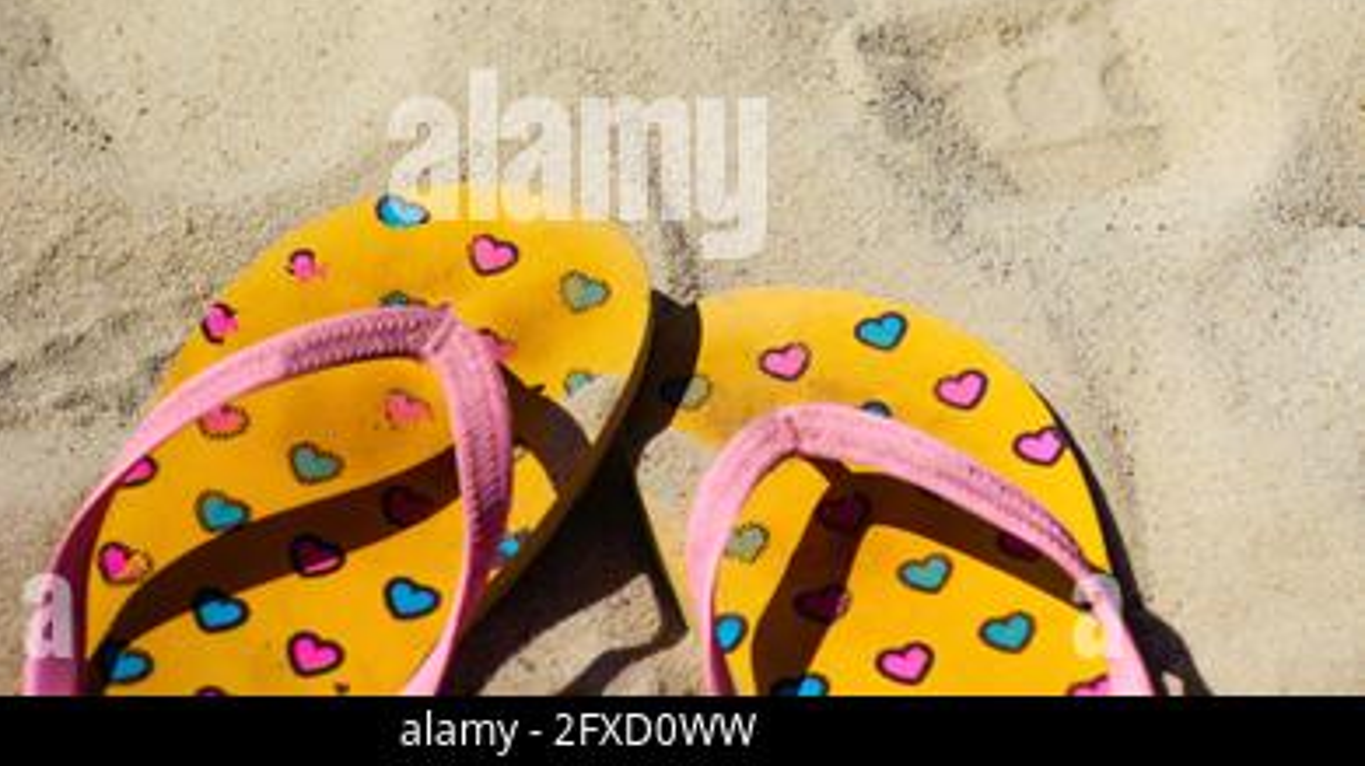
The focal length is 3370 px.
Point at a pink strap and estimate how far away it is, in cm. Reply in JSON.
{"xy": [306, 358], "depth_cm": 65.6}
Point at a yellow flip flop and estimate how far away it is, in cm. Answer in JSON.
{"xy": [355, 456], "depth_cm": 67.4}
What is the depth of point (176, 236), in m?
0.717
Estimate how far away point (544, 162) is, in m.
0.731
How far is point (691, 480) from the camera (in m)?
0.670
